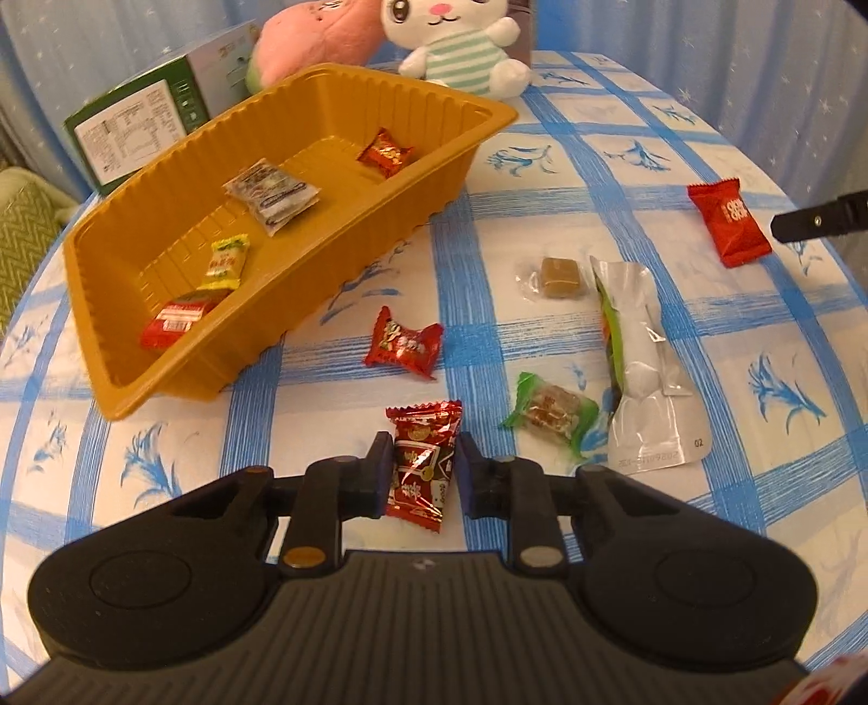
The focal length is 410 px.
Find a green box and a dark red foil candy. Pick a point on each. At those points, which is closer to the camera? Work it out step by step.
Green box: pixel (142, 126), depth ≈ 32.5 cm
Dark red foil candy: pixel (423, 433), depth ≈ 15.5 cm
Depths: 15.5 < 32.5
Answer: dark red foil candy
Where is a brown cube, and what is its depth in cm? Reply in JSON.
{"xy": [559, 277], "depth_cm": 20.9}
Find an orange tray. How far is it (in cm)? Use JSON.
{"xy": [136, 390], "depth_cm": 13.0}
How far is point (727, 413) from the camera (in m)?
0.162
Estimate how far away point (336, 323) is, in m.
0.220
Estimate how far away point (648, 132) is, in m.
0.317
